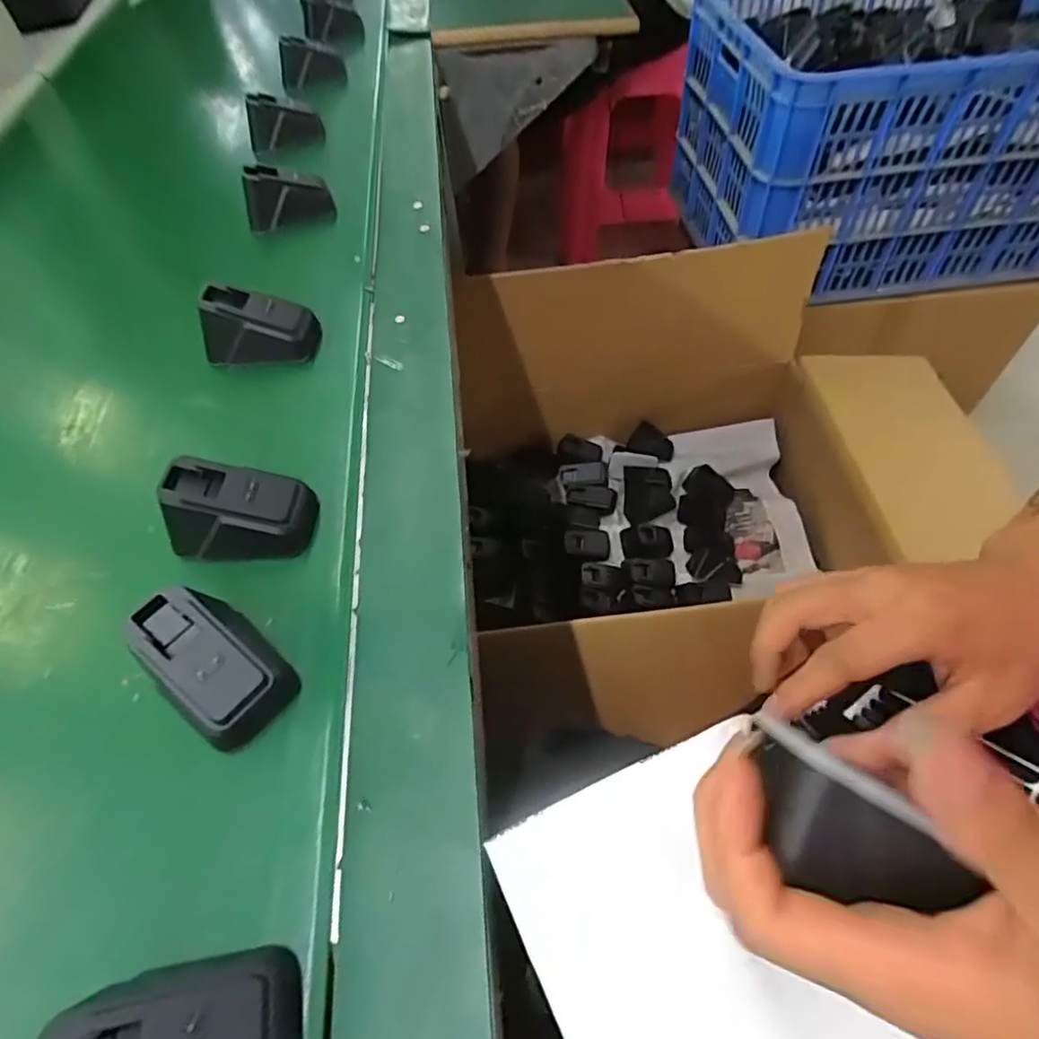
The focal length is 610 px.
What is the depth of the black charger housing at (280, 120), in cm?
58.2
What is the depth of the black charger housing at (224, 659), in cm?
25.9
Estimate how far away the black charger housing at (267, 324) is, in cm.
39.5
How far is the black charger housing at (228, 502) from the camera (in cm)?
30.6
